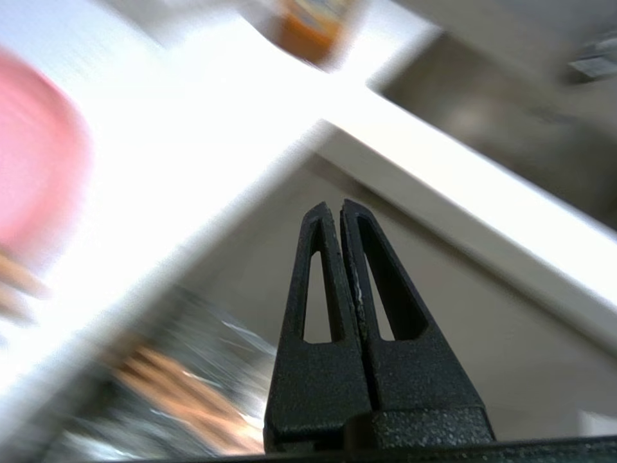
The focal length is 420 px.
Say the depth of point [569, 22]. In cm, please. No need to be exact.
76 centimetres or so.
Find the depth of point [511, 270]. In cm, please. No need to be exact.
The camera is 40 centimetres from point [511, 270].
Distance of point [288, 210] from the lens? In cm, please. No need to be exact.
Roughly 49 centimetres from the viewpoint.
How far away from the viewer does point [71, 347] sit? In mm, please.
Roughly 186 millimetres.
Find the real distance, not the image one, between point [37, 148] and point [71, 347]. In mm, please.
It comes to 126 millimetres.
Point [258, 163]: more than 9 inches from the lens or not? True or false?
True.
